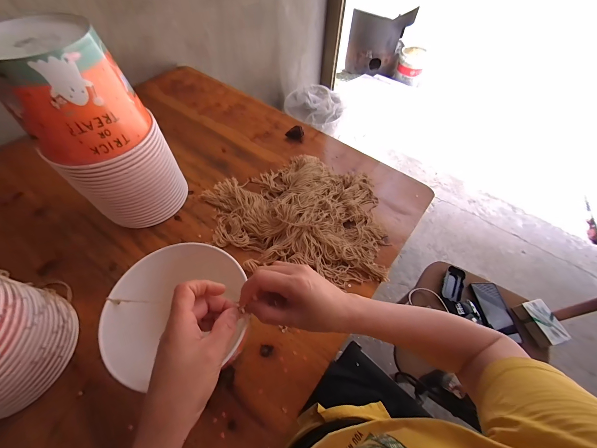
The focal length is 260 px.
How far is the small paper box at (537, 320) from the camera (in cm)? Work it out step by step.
Endpoints: (525, 302), (558, 344)
Actual span ≈ 14.4 cm
Span in pixels = sqrt((558 - 525)^2 + (344 - 302)^2) = 53 px
Depth = focal length * actual span / span in pixels = 260 * 14.4 / 53 = 70.6 cm
